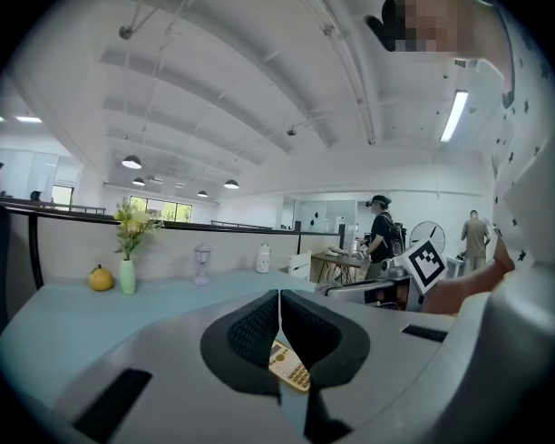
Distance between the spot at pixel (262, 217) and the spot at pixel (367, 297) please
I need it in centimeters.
About 516.4 centimeters.
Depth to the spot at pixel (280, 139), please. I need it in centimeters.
About 390.9 centimeters.
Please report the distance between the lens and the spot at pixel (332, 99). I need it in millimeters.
About 2102 millimeters.
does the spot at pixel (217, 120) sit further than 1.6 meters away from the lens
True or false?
True.
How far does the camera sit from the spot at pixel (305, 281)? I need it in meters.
About 0.774 meters.
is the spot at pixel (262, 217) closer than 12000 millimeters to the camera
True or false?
True.
